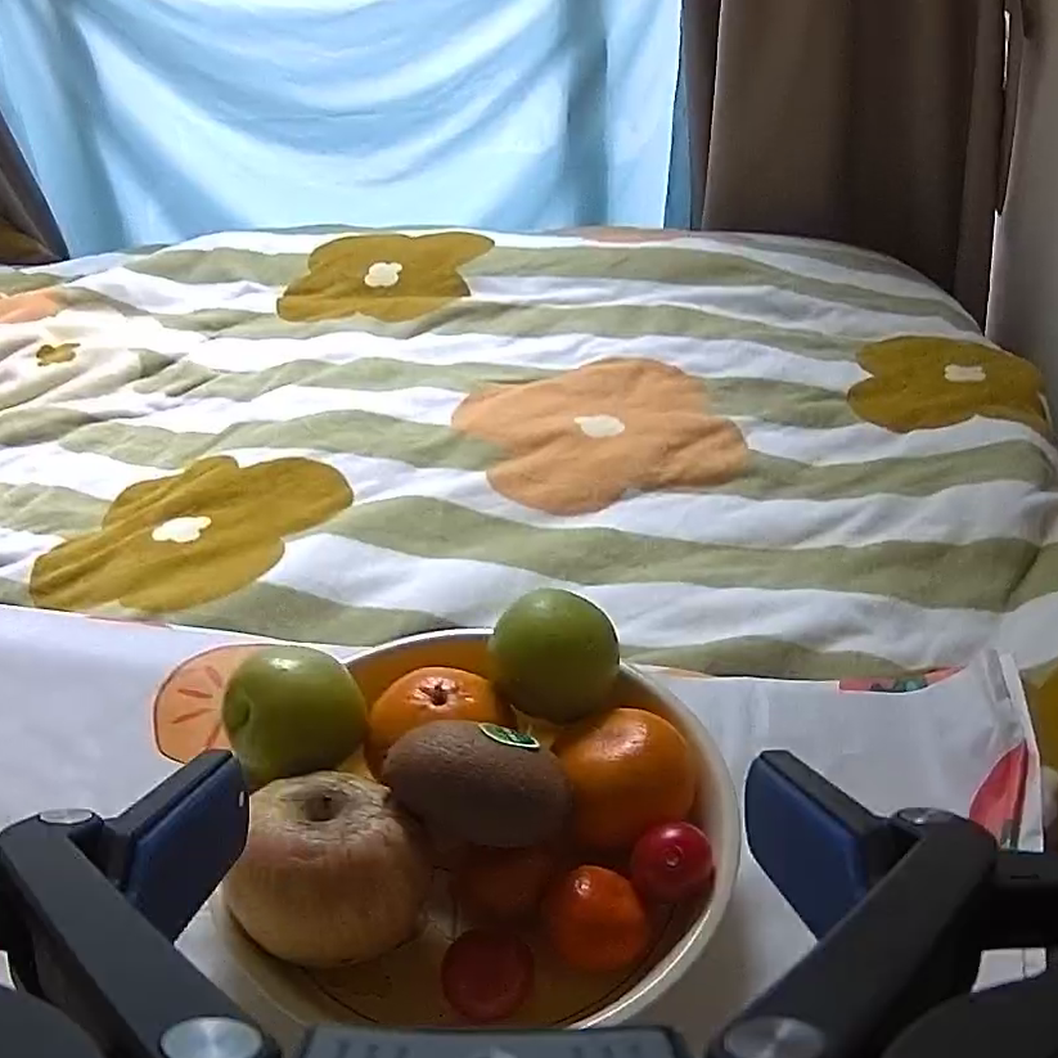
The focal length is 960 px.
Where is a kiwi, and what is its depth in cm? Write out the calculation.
Position in the image: (477, 784)
Edges: (389, 787), (569, 782)
Span in pixels = √((569 - 389)² + (787 - 782)²) = 180 px
Real span ≈ 6.0 cm
Depth = focal length × real span / span in pixels = 960 × 6.0 / 180 = 32.0 cm
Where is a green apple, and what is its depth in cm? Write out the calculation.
Position in the image: (297, 707)
Edges: (224, 725), (362, 695)
Span in pixels = √((362 - 224)² + (725 - 695)²) = 141 px
Real span ≈ 5.4 cm
Depth = focal length × real span / span in pixels = 960 × 5.4 / 141 = 36.8 cm
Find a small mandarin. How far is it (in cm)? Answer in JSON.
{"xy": [595, 915], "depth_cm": 30.5}
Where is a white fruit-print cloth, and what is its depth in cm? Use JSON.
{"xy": [14, 701], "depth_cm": 44.4}
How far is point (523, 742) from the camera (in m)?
0.323
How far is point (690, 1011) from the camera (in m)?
0.305
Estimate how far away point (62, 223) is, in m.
1.695
